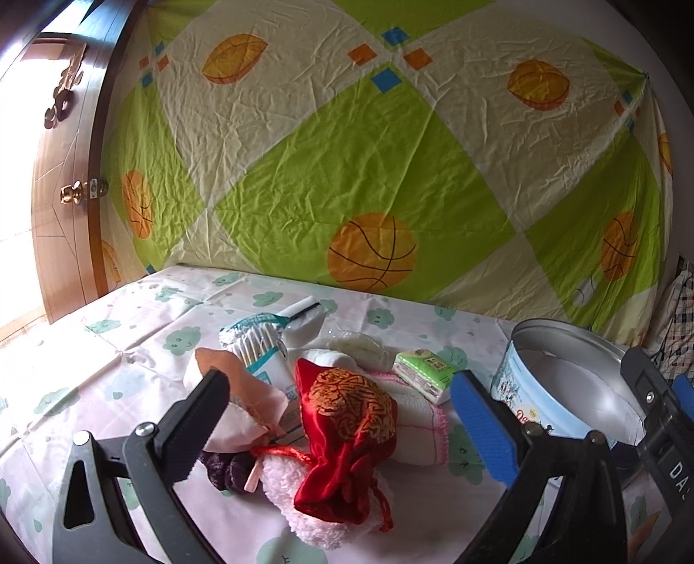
Work out whether the surface at (366, 338) or the surface at (164, 161) is the more distant one.
=> the surface at (164, 161)
How far do you reckon the surface at (437, 256) is from the surface at (144, 455)?
=> 444 mm
How far back from the lens is the surface at (511, 147)?
=> 332 mm
How far does the surface at (341, 385) lie from the point of view of this shot?
=> 154 mm
Can you tell if the surface at (144, 455) is closer to the camera than the surface at (437, 256)? (Y/N)
=> Y
